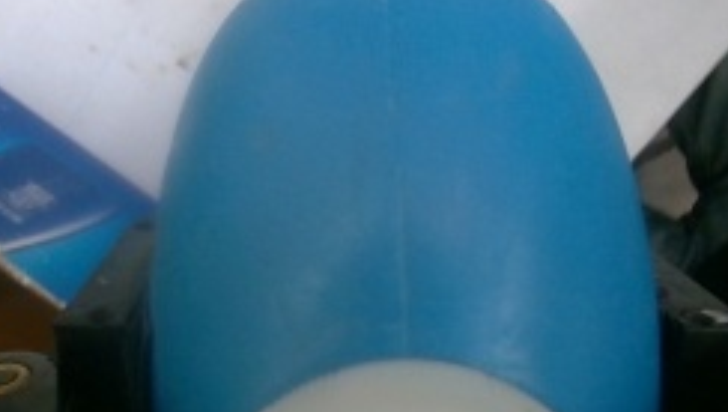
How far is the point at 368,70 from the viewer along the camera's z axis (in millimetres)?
75

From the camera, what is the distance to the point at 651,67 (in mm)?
397

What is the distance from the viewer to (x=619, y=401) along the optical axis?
0.07m

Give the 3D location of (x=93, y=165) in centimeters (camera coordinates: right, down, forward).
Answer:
(-17.0, -2.5, 39.4)

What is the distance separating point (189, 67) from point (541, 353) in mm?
366

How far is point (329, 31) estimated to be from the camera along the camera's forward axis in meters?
0.08

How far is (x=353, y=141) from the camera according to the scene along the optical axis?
0.07 meters

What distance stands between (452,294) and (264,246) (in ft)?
0.07

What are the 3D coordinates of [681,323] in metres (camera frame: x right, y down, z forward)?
(0.036, 0.014, 0.078)

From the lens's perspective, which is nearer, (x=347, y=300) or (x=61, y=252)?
(x=347, y=300)

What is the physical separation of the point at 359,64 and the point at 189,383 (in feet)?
0.14

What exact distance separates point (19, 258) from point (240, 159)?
0.23m

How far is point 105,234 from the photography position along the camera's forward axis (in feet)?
1.10

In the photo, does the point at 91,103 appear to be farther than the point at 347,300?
Yes

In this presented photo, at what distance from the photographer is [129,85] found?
39.7cm

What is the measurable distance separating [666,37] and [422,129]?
14.69 inches

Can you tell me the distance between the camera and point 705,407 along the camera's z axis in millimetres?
79

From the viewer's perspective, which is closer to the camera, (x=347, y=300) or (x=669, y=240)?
(x=347, y=300)

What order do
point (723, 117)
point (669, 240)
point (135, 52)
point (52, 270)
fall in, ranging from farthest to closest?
1. point (669, 240)
2. point (723, 117)
3. point (135, 52)
4. point (52, 270)

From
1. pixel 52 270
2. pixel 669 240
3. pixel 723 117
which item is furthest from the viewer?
pixel 669 240

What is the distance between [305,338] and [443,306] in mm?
14

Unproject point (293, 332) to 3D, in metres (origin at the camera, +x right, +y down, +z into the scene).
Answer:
(-0.007, 0.013, 0.066)

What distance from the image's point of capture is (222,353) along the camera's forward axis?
0.07 metres
